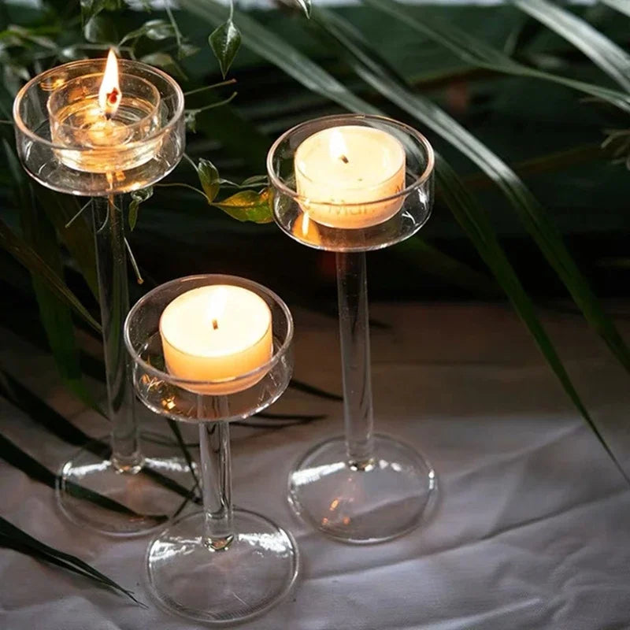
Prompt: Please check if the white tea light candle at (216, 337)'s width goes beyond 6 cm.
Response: No.

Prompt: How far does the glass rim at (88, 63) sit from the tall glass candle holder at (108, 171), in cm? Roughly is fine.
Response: 6 cm.

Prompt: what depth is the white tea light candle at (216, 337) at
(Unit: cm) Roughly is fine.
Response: 62 cm.

